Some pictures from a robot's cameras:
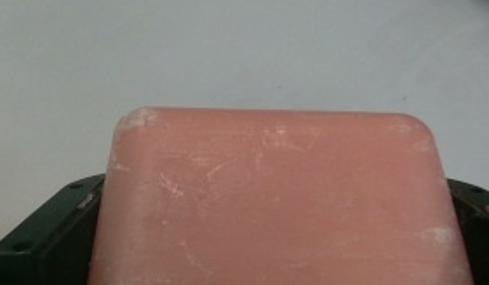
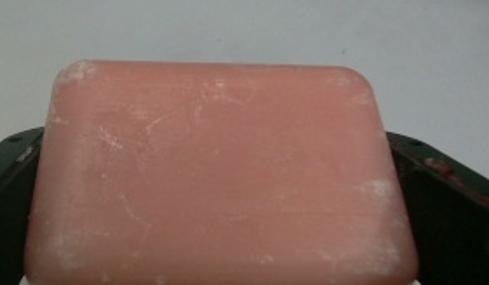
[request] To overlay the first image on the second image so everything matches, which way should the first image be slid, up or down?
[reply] up
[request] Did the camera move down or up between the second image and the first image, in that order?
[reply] up
